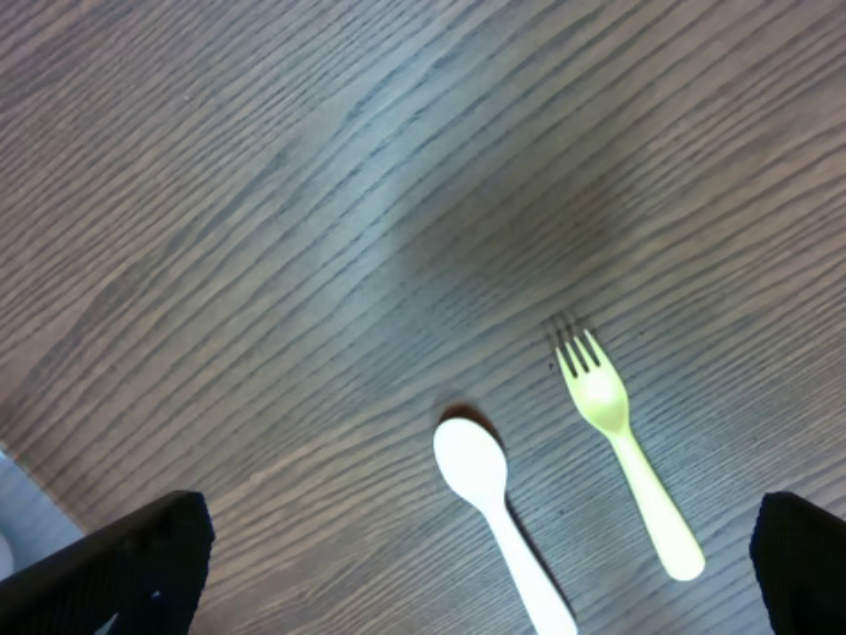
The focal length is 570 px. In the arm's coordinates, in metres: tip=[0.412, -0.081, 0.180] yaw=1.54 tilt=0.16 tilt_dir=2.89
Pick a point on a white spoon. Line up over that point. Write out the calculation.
White spoon: at (467, 450)
Going straight down, the gripper lands at: (461, 283)
Offset right in the picture ~ 0.003 m
Offset up in the picture ~ -0.086 m
Picture right, in the arm's axes = (cos(yaw), sin(yaw)) = (cos(1.54), sin(1.54)) = (0.031, 1.000)
Picture up, in the arm's axes = (-sin(yaw), cos(yaw)) = (-1.000, 0.031)
Move = offset right * picture right + offset up * picture up = 0.003 * (0.031, 1.000) + (-0.086) * (-1.000, 0.031) = (0.086, 0.000) m
Goal = tip + move = (0.412, -0.081) + (0.086, 0.000) = (0.498, -0.081) m
Length of the move = sqrt(0.086**2 + 0.000**2) = 0.086 m
Lined up before the move (within 0.02 m)? 0.086 >= 0.02, so no
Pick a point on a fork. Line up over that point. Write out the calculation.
Fork: at (593, 380)
Going straight down, the gripper lands at: (461, 283)
Offset right in the picture ~ 0.063 m
Offset up in the picture ~ -0.047 m
Picture right, in the arm's axes = (cos(yaw), sin(yaw)) = (cos(1.54), sin(1.54)) = (0.031, 1.000)
Picture up, in the arm's axes = (-sin(yaw), cos(yaw)) = (-1.000, 0.031)
Move = offset right * picture right + offset up * picture up = 0.063 * (0.031, 1.000) + (-0.047) * (-1.000, 0.031) = (0.049, 0.062) m
Goal = tip + move = (0.412, -0.081) + (0.049, 0.062) = (0.461, -0.019) m
Length of the move = sqrt(0.049**2 + 0.062**2) = 0.079 m
Lined up before the move (within 0.02 m)? 0.079 >= 0.02, so no
